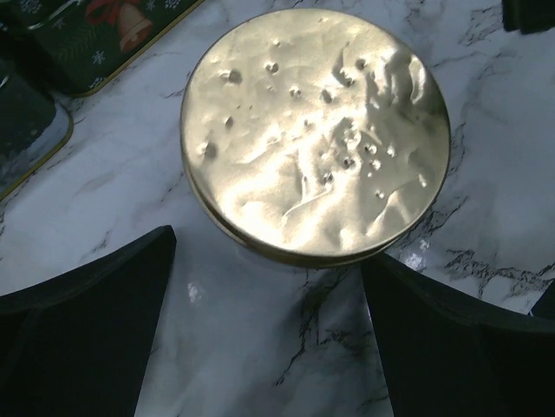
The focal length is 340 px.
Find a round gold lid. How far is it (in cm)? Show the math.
Location: (316, 135)
Edges: (181, 135), (449, 135)
Size in the image = 449 − 181 = 268 px
Physical size ≈ 8.0 cm
Depth = focal length × physical size / size in the image = 340 × 8.0 / 268 = 10.1 cm
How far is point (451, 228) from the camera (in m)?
0.164
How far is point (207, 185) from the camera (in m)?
0.093
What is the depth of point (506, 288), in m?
0.158
